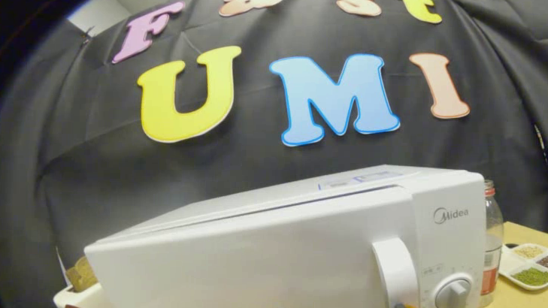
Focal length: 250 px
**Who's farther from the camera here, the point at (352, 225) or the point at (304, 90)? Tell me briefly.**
The point at (304, 90).

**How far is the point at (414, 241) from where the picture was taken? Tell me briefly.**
About 13.8 centimeters.

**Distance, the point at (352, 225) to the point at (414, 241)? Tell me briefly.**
5.0 centimeters

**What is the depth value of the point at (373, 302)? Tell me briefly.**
Depth: 13.7 centimeters.

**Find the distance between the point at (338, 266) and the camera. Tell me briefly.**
Maybe 14.6 centimeters.

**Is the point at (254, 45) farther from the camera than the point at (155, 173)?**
Yes.

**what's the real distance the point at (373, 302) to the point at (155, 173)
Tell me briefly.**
65.8 centimeters or so.

